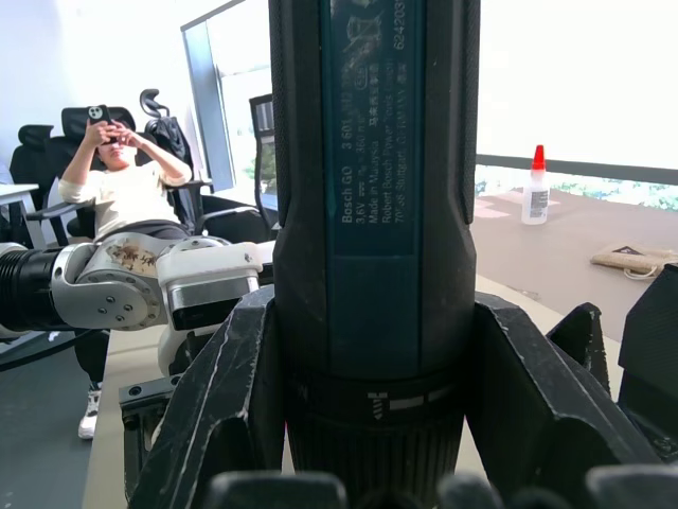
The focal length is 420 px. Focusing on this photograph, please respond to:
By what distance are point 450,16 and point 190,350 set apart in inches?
7.58

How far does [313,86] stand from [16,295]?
293 mm

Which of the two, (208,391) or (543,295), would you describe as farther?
(543,295)

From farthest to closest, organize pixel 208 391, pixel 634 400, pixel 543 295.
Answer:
pixel 543 295, pixel 634 400, pixel 208 391

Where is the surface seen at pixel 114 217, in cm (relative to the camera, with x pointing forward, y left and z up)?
(175.8, 95.6, 13.5)

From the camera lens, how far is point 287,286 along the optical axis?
71 mm

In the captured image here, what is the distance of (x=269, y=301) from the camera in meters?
0.078

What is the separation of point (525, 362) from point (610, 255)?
49.3 cm

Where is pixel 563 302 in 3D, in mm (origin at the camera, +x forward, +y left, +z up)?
(404, -218, -52)

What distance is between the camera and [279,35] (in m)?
0.064

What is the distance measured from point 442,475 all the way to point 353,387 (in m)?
0.030

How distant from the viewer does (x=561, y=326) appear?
0.430 feet

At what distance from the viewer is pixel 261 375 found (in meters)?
0.063

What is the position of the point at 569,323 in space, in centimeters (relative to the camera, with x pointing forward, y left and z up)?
(12.8, -7.1, -2.3)

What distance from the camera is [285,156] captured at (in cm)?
6.8

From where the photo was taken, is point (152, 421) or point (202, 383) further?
point (152, 421)

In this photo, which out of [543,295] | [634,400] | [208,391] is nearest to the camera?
[208,391]

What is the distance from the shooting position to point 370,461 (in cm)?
7.4

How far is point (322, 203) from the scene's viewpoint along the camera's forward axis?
6.5cm

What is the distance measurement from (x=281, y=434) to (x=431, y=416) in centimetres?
2.7

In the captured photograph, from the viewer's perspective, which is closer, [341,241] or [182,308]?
[341,241]

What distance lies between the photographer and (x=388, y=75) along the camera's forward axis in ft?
0.201

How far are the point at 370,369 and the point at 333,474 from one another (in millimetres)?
25
